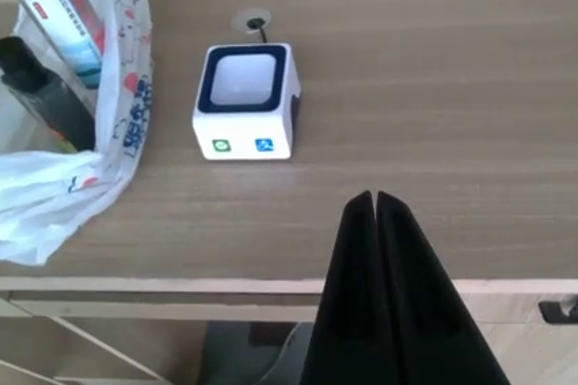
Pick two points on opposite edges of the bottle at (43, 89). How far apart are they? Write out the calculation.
Real size: about 4.3 cm
Edge pixels: (25, 106), (58, 76)
Size in pixels = sqrt((58 - 25)^2 + (106 - 76)^2) = 45 px
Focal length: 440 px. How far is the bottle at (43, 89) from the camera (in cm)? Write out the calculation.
Depth = focal length * real size / size in pixels = 440 * 4.3 / 45 = 42.0 cm
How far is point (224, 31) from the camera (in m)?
0.612
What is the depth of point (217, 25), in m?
0.623
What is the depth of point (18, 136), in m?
0.494
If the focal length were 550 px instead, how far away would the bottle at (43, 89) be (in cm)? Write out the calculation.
Depth = focal length * real size / size in pixels = 550 * 4.3 / 45 = 52.6 cm
